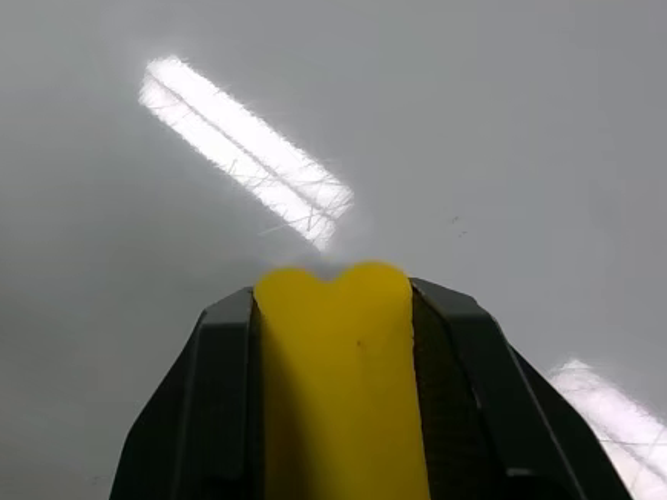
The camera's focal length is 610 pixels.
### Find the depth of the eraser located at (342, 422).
Close to 0.088m.

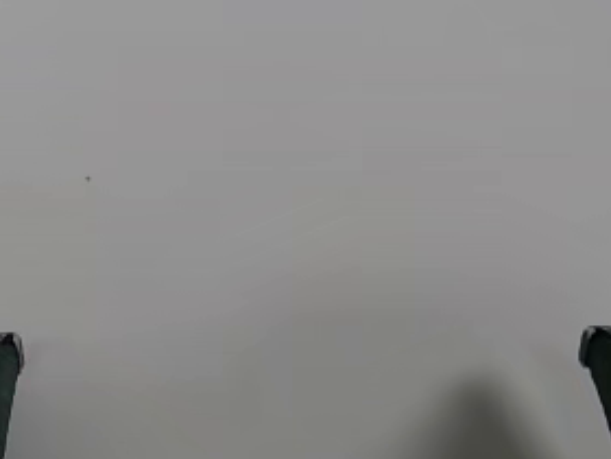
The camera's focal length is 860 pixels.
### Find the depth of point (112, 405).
Close to 0.104m.

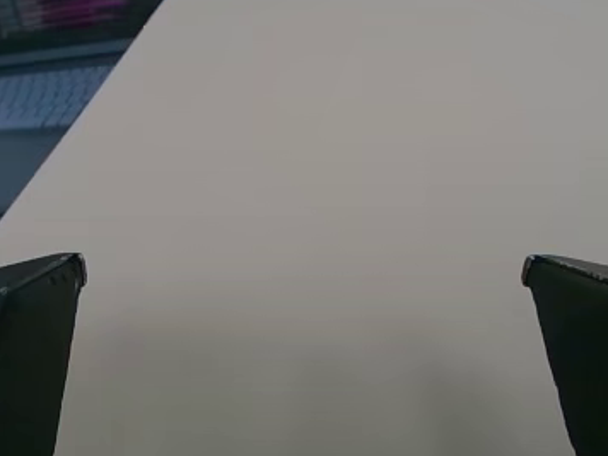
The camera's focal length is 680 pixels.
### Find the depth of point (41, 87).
Close to 0.771m.

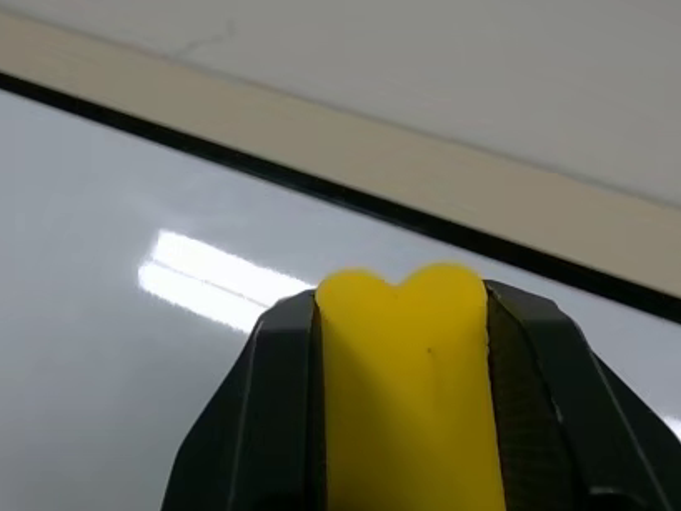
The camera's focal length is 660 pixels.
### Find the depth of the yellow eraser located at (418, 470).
Close to 0.086m.

